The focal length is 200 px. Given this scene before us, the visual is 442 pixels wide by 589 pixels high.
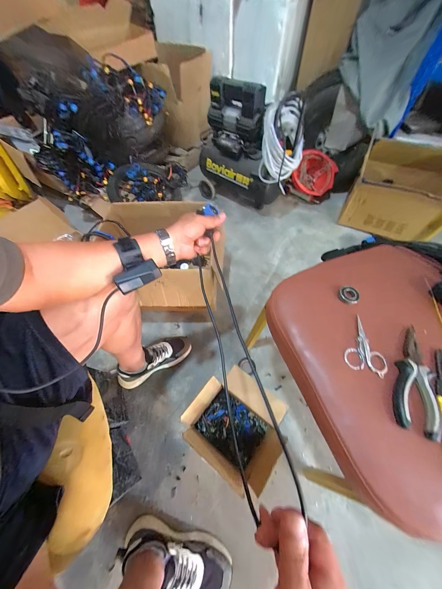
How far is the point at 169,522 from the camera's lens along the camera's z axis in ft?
1.77

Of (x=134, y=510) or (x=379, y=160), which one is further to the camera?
(x=379, y=160)

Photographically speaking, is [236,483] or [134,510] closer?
[236,483]

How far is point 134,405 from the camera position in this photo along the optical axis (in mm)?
672

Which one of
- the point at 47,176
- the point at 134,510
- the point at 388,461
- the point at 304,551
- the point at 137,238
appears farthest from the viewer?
the point at 47,176

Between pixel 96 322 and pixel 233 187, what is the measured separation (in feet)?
3.29

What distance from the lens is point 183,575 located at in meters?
0.44

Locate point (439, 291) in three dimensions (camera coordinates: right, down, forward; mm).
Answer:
(382, -5, 357)

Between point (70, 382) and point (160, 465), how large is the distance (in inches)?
16.17

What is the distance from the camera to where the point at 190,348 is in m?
0.75

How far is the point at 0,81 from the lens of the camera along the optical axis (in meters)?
1.08

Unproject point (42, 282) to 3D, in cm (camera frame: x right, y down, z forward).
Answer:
(-25.1, -1.6, 28.6)

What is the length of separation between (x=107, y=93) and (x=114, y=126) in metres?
0.13

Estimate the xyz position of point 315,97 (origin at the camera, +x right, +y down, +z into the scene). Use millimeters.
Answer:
(481, -1003, 1034)

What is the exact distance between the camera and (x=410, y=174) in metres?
1.02

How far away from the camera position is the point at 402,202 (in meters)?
0.88

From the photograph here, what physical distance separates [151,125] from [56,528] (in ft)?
4.84

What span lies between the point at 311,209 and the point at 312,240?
0.830 ft

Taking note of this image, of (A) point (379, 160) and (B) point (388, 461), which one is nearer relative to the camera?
(B) point (388, 461)

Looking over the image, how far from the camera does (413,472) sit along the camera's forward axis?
24.4 centimetres

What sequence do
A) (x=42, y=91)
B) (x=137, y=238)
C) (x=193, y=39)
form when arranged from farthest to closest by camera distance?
(x=193, y=39)
(x=42, y=91)
(x=137, y=238)

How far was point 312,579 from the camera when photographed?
180 millimetres

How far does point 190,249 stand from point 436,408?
0.43 m
